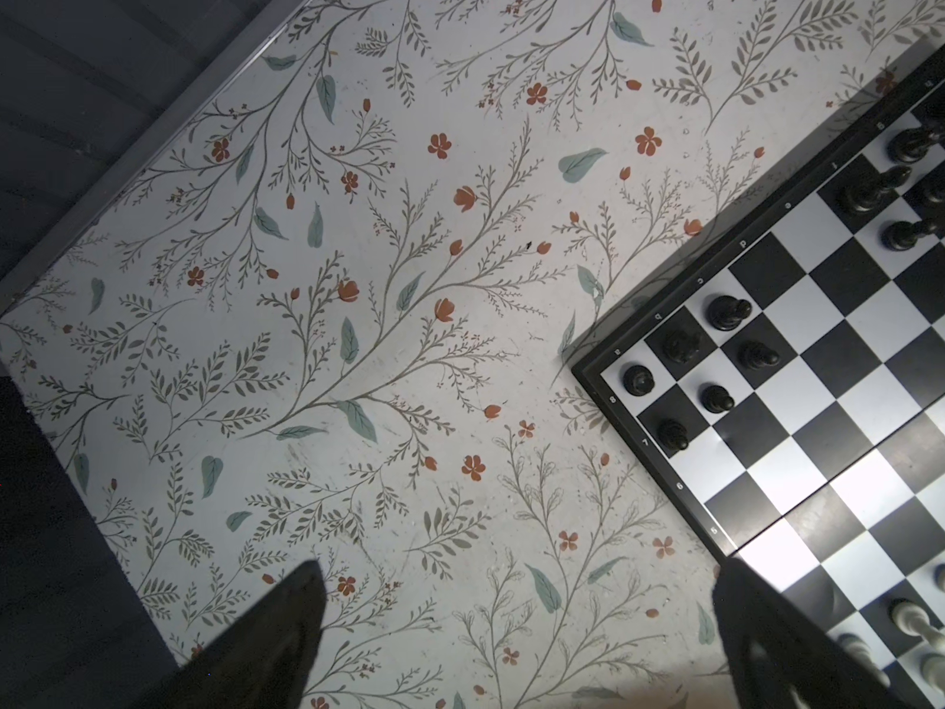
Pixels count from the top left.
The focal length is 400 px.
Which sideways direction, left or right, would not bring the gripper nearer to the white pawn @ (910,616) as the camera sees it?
Left
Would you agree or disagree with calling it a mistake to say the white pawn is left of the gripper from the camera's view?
Agree
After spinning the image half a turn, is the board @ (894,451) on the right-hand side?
No
